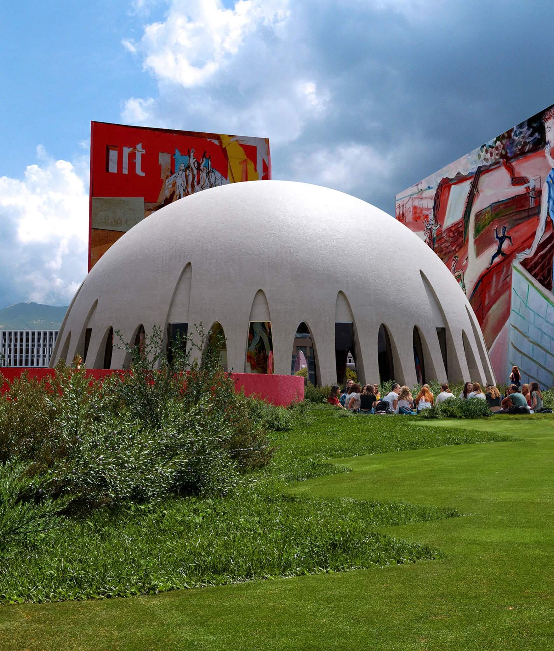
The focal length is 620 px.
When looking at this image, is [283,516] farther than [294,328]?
No

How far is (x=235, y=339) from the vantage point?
78.7 feet

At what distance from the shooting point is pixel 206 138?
5497cm

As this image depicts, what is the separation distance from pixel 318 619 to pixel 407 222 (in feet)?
192

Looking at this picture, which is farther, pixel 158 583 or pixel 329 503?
pixel 329 503

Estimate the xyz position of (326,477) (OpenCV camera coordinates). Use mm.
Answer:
(774, 2365, 9648)

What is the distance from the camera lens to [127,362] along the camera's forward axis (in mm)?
25422

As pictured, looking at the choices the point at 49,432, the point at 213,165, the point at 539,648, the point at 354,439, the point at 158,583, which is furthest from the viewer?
the point at 213,165

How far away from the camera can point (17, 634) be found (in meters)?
3.90

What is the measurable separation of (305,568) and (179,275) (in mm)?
20509

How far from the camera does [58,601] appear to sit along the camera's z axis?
181 inches

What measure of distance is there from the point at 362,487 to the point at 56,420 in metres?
4.17

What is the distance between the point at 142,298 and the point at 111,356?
10.0ft

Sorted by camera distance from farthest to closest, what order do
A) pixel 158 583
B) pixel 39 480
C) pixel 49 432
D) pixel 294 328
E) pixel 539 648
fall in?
pixel 294 328 > pixel 49 432 > pixel 39 480 > pixel 158 583 > pixel 539 648

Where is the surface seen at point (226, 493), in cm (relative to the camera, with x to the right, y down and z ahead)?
(-68, 228, 841)

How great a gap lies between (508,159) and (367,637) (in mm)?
47413

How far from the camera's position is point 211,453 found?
8656 mm

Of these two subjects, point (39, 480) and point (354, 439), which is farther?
point (354, 439)

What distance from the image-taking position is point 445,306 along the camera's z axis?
27.0 meters

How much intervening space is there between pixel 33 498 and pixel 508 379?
45334 millimetres

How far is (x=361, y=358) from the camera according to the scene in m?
24.6

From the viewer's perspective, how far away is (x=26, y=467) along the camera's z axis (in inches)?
256

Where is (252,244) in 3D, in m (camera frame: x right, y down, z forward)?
(-0.98, -3.25, 24.88)
